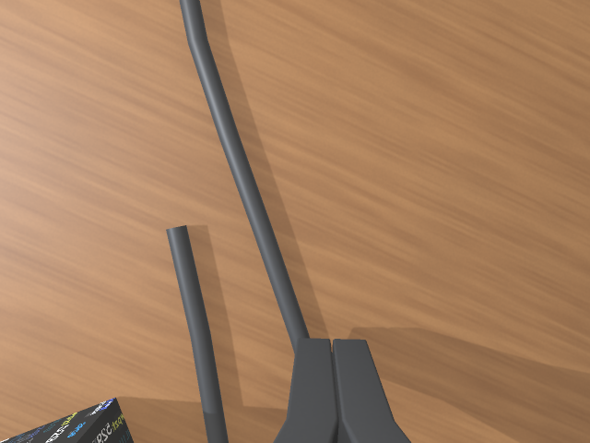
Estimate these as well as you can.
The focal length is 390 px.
[request] Are the gripper and point <175, 164> aligned to within 40 mm?
[reply] No.
[request] how far do I still have to push forward to be even with point <175, 164>
Use millimeters.
[reply] 27 mm.
[request] Project the fingertip-to-point <537, 96> vector onto the approach axis: how long is it, in millimeters?
[reply] 43 mm.
[request] How would the gripper need to translate, in its own coordinates, for its tips to touch point <378, 196>, in millimeters?
[reply] Right 16 mm, up 40 mm, forward 28 mm.
[request] On which side, left or right, of the fingers is point <537, 96>?
[reply] Right.
